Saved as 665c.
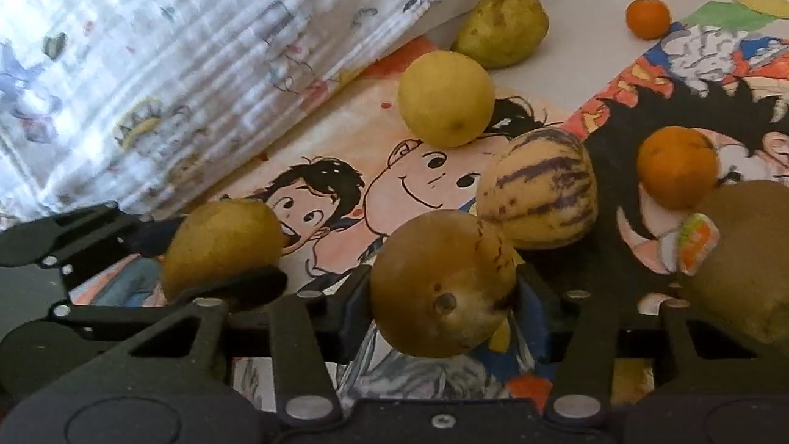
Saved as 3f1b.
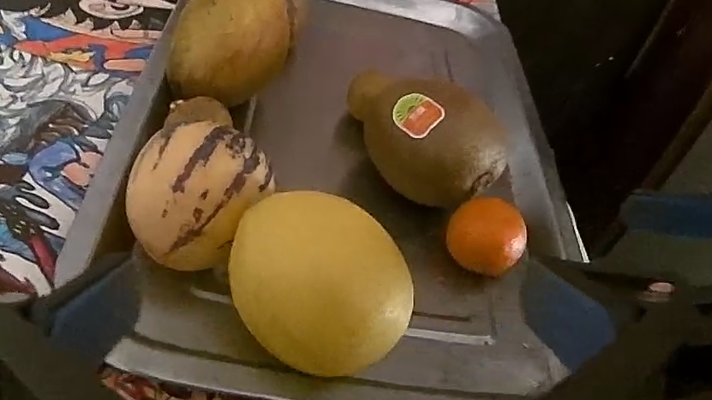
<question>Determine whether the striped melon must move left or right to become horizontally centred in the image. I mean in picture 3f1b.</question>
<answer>right</answer>
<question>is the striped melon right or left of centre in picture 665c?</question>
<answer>right</answer>
